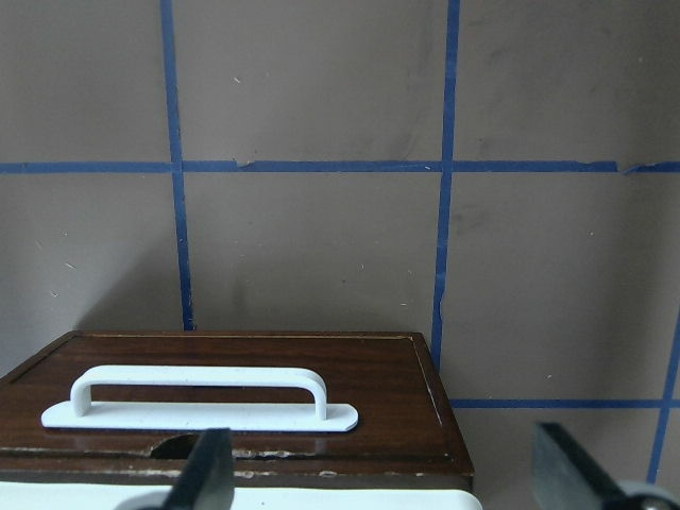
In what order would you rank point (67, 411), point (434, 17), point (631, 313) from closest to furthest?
point (67, 411) → point (434, 17) → point (631, 313)

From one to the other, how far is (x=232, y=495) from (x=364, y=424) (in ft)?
0.64

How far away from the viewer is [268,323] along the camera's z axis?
0.48m

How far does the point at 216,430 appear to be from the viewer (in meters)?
0.14

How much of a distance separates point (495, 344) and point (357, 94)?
0.894ft

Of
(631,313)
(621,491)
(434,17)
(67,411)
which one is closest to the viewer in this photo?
(621,491)

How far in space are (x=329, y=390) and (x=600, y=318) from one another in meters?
0.28

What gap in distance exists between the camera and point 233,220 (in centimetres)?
45.5

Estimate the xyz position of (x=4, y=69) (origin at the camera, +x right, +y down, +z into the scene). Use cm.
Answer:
(-29.7, -15.9, 42.3)

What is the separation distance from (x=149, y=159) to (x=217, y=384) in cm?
23.0

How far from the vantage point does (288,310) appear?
18.74 inches

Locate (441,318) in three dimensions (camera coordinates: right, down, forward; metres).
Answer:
(0.092, 0.064, 0.477)

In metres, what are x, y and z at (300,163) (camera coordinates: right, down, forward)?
(-0.042, -0.080, 0.443)

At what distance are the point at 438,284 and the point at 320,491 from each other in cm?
24.0

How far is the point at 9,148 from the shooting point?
0.44 m

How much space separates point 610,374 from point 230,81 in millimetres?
459

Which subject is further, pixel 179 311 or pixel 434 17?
pixel 179 311

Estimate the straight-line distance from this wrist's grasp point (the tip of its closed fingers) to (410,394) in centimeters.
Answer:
21.3

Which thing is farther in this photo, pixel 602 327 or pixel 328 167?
pixel 602 327

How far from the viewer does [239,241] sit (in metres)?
0.46

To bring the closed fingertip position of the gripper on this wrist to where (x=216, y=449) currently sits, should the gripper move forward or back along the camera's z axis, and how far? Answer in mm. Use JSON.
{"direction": "back", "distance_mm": 29}

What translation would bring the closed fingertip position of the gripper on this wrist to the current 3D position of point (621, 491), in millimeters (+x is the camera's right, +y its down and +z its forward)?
(52, -5, -48)

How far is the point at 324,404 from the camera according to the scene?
0.32m

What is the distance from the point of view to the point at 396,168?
443 mm

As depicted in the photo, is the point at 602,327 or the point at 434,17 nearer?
the point at 434,17

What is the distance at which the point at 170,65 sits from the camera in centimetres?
42.3

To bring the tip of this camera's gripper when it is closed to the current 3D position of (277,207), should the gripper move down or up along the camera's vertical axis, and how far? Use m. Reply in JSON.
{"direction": "up", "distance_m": 0.101}
